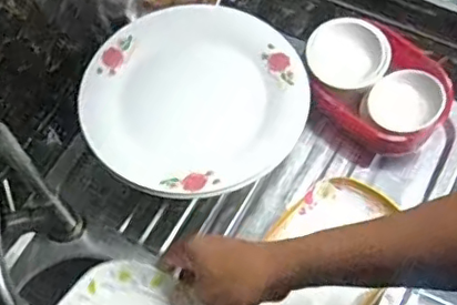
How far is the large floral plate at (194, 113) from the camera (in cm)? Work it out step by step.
Edges: (77, 101), (311, 101)
Physical span ≈ 25.5 cm
Apparent span = 311 - 77 = 234 px
Focal length ≈ 640 px
Depth = focal length * physical span / apparent span = 640 * 25.5 / 234 = 69.7 cm
